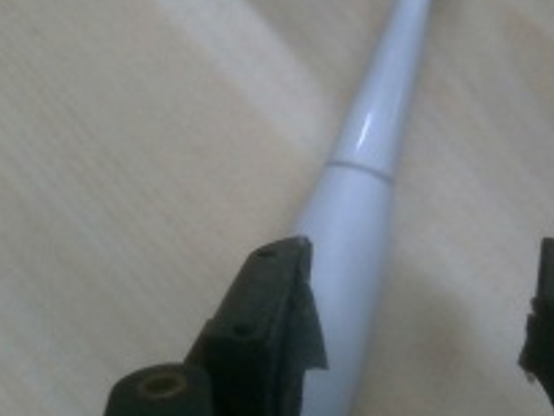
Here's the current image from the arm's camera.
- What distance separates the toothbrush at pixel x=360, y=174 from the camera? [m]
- approx. 0.140 metres
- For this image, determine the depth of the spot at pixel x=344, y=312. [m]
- approx. 0.116 metres
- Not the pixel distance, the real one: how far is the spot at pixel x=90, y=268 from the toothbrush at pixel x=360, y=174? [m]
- approx. 0.069 metres
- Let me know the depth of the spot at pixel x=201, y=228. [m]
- approx. 0.148 metres
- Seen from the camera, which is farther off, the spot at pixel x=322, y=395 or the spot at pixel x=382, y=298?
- the spot at pixel x=382, y=298
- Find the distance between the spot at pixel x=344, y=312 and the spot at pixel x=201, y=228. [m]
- approx. 0.048 metres
